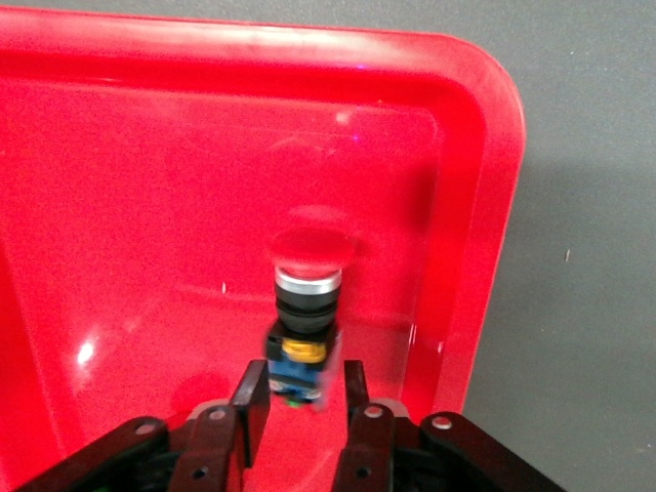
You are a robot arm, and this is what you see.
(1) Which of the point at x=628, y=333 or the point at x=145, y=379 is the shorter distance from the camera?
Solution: the point at x=628, y=333
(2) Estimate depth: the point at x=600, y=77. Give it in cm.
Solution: 15.6 cm
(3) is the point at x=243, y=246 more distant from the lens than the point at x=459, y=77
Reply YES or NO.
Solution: YES
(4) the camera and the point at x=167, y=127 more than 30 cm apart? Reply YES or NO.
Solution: NO
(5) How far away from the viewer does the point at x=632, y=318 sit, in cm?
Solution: 19.3 cm
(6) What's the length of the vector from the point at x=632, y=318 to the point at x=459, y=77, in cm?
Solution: 15.0 cm
